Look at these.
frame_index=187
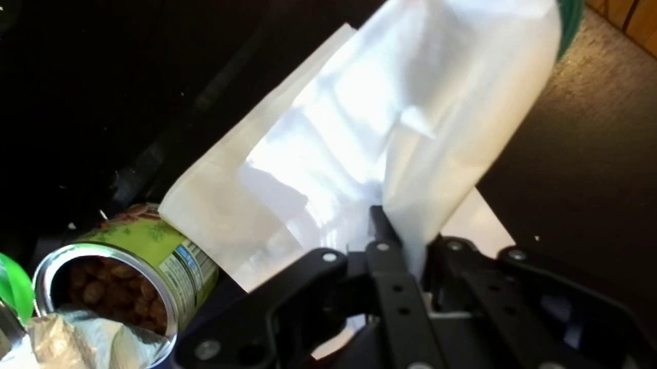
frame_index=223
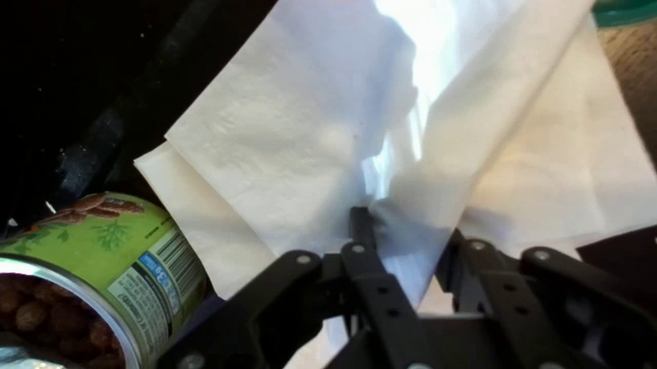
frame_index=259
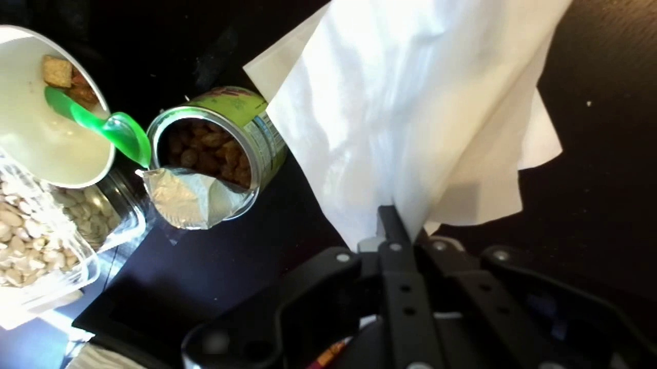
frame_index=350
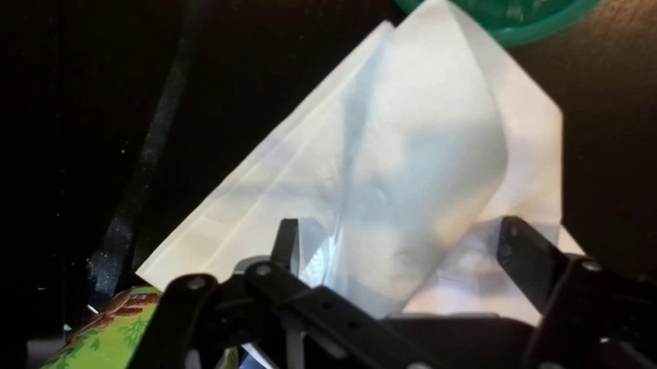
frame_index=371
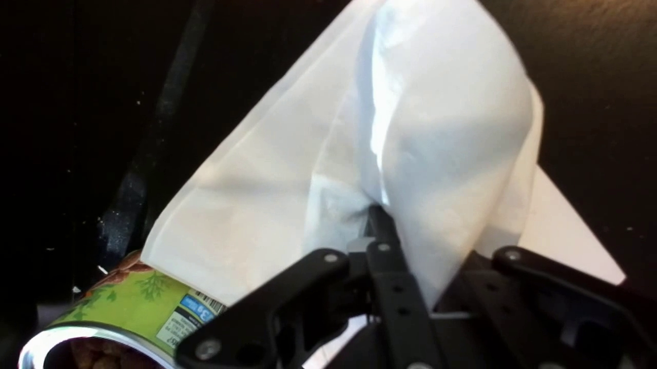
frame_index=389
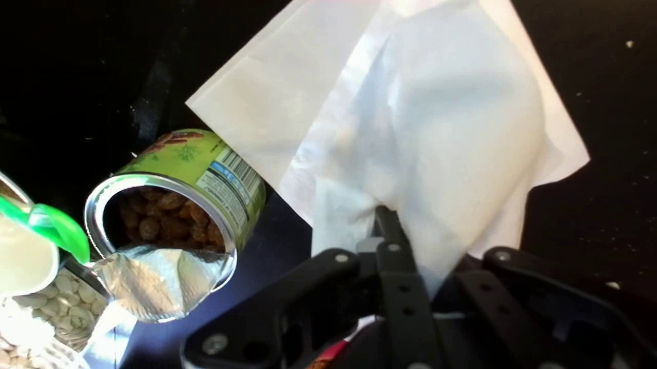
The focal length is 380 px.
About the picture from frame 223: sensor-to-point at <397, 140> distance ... 15.1 centimetres
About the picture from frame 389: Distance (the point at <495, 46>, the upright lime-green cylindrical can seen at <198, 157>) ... 15.9 centimetres
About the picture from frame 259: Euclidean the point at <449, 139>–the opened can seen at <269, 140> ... 15.8 centimetres
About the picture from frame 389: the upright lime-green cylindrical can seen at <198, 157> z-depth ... 21.4 centimetres
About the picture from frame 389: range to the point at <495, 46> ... 14.4 centimetres
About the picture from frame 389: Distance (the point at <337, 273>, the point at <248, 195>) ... 13.0 centimetres
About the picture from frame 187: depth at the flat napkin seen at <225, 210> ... 25.1 centimetres
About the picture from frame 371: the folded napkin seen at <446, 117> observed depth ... 13.6 centimetres
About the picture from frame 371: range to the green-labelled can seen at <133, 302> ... 16.6 centimetres
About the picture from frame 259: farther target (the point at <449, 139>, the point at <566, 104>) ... the point at <566, 104>
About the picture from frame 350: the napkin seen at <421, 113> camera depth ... 14.9 centimetres
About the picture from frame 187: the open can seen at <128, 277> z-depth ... 24.2 centimetres
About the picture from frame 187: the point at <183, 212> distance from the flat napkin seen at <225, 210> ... 2.6 centimetres
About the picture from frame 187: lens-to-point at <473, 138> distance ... 14.1 centimetres
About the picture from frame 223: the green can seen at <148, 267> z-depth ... 16.5 centimetres
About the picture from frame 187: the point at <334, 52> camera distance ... 21.7 centimetres
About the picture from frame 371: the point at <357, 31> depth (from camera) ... 15.0 centimetres
